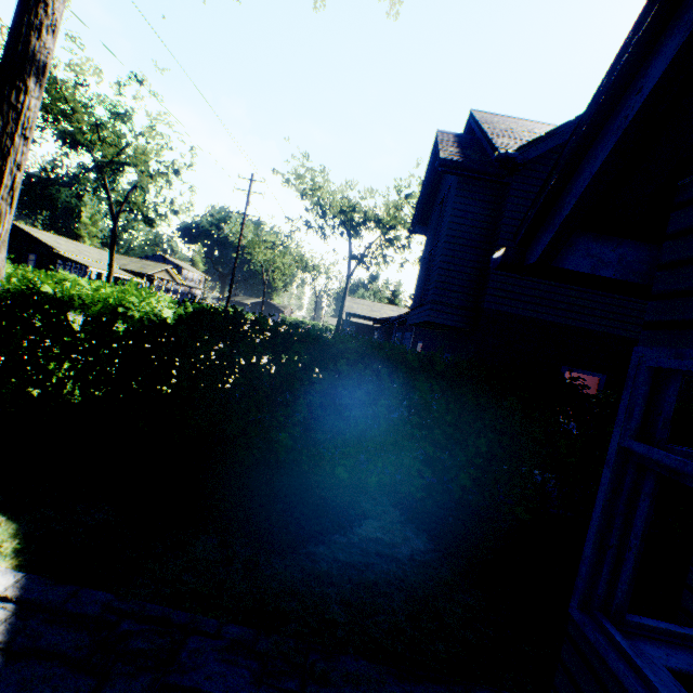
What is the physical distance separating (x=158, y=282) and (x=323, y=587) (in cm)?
6869

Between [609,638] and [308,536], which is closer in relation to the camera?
[609,638]

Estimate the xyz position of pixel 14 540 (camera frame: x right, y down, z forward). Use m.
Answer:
(-2.81, 1.65, 2.93)

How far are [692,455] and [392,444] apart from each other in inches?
136

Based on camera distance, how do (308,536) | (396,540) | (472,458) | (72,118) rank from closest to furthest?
(308,536)
(396,540)
(472,458)
(72,118)

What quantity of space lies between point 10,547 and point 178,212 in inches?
1792

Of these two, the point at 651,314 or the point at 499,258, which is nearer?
the point at 651,314

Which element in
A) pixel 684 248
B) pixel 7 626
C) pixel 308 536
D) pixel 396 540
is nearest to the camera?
pixel 684 248

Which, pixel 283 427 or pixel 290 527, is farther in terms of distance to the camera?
pixel 283 427

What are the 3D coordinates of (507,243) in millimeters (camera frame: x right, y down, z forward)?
(3774, -2427, 8133)

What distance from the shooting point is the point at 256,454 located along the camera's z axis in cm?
492

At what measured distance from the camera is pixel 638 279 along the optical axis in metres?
2.25

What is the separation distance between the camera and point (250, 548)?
3.46 meters

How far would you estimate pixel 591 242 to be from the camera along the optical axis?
2.25 meters

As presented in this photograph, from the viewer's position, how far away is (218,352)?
204 inches

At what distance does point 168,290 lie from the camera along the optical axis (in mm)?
71000

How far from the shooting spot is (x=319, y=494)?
4.76 meters

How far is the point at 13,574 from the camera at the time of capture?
103 inches

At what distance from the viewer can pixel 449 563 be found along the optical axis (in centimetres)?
388

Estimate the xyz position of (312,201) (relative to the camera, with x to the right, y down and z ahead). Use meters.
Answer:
(-3.56, -15.08, 36.16)

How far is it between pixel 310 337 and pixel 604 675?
4.24 meters

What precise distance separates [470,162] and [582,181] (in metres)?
7.25

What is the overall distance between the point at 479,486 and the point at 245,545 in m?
3.38
